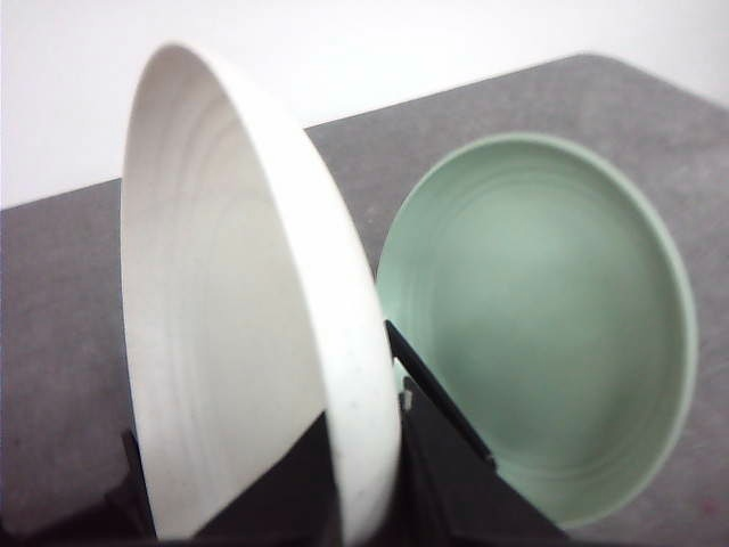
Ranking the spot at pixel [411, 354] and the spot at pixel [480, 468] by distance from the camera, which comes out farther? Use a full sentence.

Looking at the spot at pixel [411, 354] and the spot at pixel [480, 468], the one further back is the spot at pixel [411, 354].

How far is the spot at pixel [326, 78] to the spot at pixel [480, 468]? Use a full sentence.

The direct distance between the spot at pixel [326, 78] and the spot at pixel [480, 468] works out to 23.8in.

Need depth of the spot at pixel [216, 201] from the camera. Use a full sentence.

In this image, the depth of the spot at pixel [216, 201] is roughly 7.2in.

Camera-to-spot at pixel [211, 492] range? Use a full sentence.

Along the camera's viewing axis, the spot at pixel [211, 492] is 8.2in out.

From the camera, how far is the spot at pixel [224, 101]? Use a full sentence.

Along the camera's viewing axis, the spot at pixel [224, 101] is 6.1in out.

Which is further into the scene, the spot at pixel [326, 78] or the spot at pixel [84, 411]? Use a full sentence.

In terms of distance to the camera, between the spot at pixel [326, 78] and the spot at pixel [84, 411] the larger belongs to the spot at pixel [326, 78].

